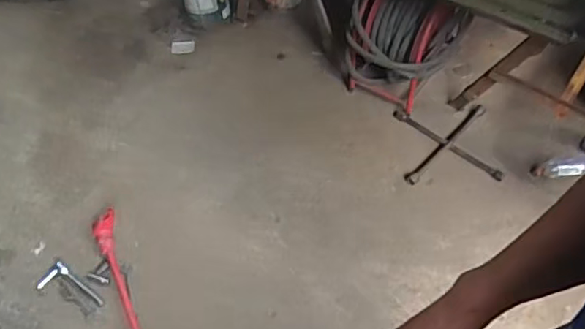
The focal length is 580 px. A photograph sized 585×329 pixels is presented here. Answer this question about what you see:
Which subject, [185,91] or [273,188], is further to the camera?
[185,91]

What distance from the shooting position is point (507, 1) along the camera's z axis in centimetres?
125.8

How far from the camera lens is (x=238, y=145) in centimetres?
175.1

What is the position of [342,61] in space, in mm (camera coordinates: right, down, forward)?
(160, -329, 1867)

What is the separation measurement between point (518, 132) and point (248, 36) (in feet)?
3.043

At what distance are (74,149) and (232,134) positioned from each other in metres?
0.484

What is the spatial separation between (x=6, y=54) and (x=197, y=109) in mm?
789

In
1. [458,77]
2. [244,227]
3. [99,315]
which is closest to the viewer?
[99,315]

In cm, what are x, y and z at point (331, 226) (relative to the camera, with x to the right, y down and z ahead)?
(10.6, 16.8, 158.5)

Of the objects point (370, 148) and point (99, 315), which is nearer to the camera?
point (99, 315)

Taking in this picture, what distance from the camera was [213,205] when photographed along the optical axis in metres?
1.670

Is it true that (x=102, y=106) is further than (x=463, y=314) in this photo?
Yes

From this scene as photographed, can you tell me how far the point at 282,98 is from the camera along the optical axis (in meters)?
1.875

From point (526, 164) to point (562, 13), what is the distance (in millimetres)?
557

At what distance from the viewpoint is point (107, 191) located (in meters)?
1.674

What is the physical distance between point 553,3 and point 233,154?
941mm

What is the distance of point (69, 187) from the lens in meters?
1.692

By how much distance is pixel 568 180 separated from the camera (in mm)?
1628

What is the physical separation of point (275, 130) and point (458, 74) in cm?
60.3

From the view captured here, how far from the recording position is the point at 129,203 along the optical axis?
5.371 feet

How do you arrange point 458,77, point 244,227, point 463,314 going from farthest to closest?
point 458,77
point 244,227
point 463,314

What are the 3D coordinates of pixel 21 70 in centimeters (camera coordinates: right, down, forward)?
(-92.9, -32.2, 200.0)

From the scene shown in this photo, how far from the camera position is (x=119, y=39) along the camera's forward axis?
6.798 feet
